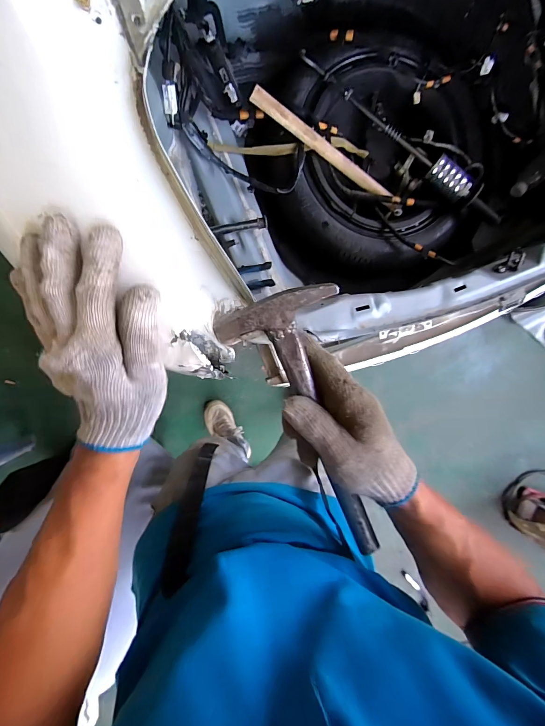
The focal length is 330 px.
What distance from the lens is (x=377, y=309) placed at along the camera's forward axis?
0.615 m

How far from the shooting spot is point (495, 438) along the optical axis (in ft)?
4.742

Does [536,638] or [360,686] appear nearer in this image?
[360,686]

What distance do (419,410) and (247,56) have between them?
1486 millimetres

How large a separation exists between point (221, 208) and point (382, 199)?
414mm

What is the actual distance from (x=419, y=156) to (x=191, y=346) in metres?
0.866

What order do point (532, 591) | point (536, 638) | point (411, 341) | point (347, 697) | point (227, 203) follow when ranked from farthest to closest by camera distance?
point (411, 341), point (227, 203), point (532, 591), point (536, 638), point (347, 697)

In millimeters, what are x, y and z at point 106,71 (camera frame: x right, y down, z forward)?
(-122, -214, 239)

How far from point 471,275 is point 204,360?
0.624 meters

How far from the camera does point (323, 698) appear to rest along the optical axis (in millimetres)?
197

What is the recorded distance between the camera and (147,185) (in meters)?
0.266

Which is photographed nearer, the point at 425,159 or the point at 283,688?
the point at 283,688

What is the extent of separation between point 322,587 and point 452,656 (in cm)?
10.5

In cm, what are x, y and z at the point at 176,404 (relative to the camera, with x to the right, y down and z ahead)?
(-36.9, 16.1, 125.8)

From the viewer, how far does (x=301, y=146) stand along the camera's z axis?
75.7cm

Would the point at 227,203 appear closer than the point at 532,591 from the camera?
No

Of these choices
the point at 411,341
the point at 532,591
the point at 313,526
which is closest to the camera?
the point at 532,591

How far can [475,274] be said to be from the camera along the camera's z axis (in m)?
0.663

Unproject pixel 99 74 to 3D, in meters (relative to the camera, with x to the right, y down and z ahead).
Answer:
(-0.126, -0.209, 0.237)

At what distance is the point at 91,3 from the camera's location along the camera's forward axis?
8.98 inches

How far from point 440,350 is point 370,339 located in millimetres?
791

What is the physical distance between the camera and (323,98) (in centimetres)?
77.9

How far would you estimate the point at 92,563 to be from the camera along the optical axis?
26.7 cm
